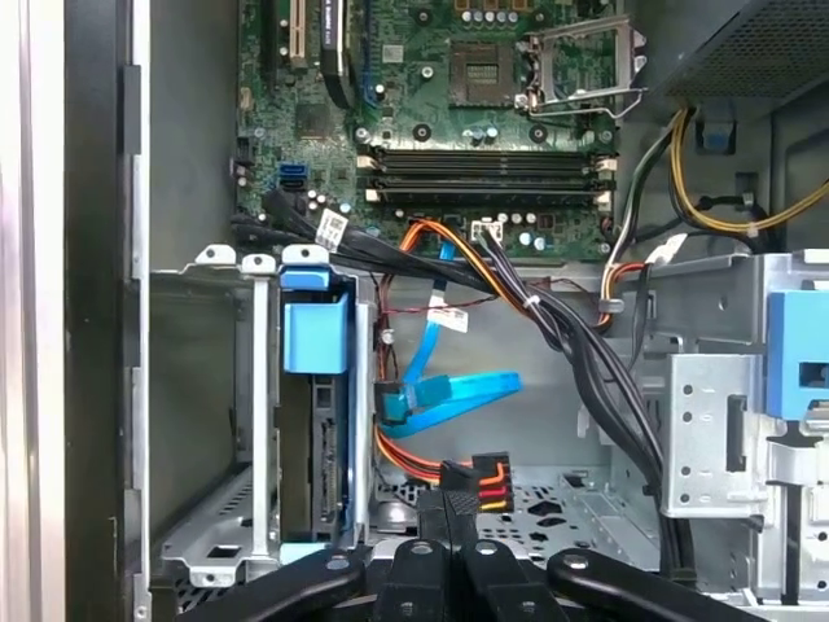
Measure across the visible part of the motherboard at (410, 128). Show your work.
Real size ≈ 24.4 cm
Opposite edges: (238, 126), (616, 132)
Apparent size = √((616 − 238)² + (132 − 126)²) = 378 px
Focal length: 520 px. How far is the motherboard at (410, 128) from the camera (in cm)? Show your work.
Depth = focal length × real size ÷ apparent size = 520 × 24.4 ÷ 378 = 33.6 cm
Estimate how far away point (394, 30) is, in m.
0.330
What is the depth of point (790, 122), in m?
0.324
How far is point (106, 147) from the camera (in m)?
0.176
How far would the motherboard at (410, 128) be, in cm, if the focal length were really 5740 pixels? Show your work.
Depth = focal length × real size ÷ apparent size = 5740 × 24.4 ÷ 378 = 370.5 cm
